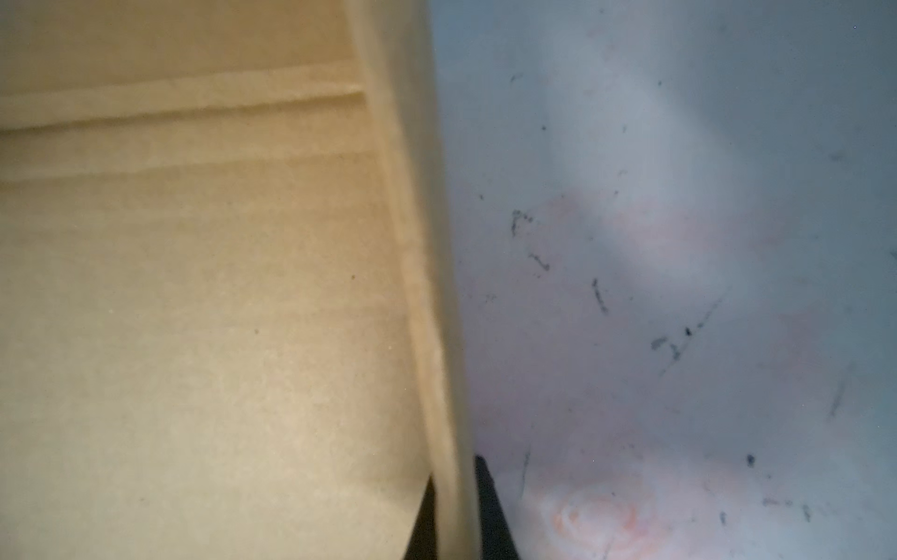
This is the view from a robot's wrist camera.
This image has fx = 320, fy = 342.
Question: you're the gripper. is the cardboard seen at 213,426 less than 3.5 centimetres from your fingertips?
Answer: No

